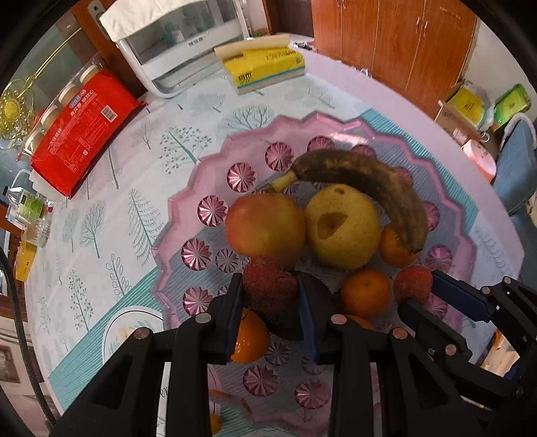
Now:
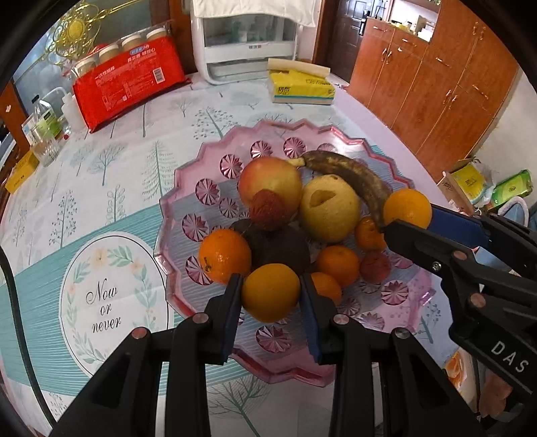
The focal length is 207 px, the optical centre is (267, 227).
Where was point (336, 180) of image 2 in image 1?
[343, 195]
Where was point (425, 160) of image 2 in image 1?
[416, 94]
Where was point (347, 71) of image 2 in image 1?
[307, 27]
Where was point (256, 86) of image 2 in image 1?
[215, 82]
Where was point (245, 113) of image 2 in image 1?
[211, 120]
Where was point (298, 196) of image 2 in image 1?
[302, 231]
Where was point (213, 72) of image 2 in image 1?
[163, 85]
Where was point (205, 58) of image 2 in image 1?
[148, 76]
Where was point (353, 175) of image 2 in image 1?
[362, 178]
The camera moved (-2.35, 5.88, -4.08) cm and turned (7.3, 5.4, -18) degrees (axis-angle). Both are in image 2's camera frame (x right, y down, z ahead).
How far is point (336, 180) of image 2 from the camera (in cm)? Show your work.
Same point in image 1: (343, 195)
Lens distortion: small
Corrected for the turn = (343, 195) rotated by (-7.3, -5.4, 18) degrees = (323, 243)
Disparity in y = 243 − 180 = 63 px
Pixels from centre = 243 − 227 = 16 px
Depth = (focal length × move down − pixels from centre × move ahead) / disparity = (207 × 5.88 − 16 × (-4.08)) / 63 = (1217.16 − (-65.28)) / 63 = 1282.44 / 63 = 20.4 cm
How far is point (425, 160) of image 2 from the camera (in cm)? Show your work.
Same point in image 1: (416, 94)
Lens distortion: too large to triangulate
Depth ≈ 125.3 cm
